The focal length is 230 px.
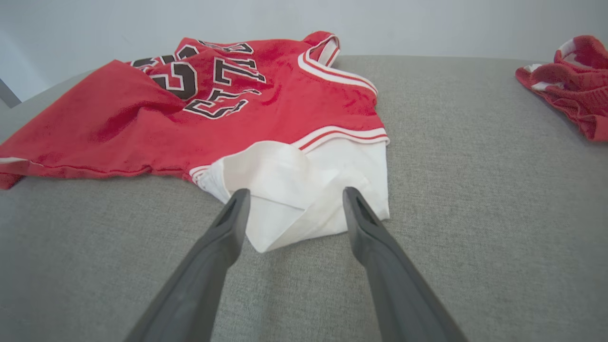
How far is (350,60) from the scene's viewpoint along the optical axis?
0.36 m

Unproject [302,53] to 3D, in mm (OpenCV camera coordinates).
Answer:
(-2, -172, 294)

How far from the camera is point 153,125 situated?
214 mm

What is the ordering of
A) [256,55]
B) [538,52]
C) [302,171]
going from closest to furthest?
[302,171] < [256,55] < [538,52]

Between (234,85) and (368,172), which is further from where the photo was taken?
(234,85)

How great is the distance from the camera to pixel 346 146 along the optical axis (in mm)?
190

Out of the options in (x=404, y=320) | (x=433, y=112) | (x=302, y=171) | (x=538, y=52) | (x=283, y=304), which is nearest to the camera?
(x=404, y=320)

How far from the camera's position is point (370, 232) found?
0.275 feet

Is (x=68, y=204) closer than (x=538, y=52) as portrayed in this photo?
Yes

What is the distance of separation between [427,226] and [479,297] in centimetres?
4.7

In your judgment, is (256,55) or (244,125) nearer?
(244,125)

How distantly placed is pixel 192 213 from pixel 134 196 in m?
0.06

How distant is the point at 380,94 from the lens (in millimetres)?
263

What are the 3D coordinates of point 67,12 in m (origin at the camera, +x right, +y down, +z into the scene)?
(-0.714, -0.531, 0.646)

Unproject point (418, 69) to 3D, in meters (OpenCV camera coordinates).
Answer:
(0.156, -0.164, 0.316)

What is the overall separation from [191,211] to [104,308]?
82mm

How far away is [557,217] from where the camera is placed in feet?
0.48

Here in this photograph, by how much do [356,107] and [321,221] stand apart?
13.5 centimetres

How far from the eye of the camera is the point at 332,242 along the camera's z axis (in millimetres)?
154

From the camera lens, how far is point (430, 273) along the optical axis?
0.14m

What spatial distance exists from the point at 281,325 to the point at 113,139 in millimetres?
236

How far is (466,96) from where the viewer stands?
249 mm

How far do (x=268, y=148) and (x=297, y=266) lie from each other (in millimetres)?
87
